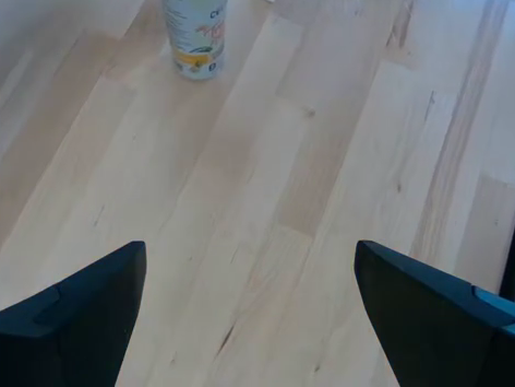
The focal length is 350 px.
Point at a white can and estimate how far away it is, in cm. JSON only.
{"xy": [194, 10], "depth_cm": 29.2}
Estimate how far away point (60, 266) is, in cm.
34.3
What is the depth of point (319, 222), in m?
0.358
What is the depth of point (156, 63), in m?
0.396
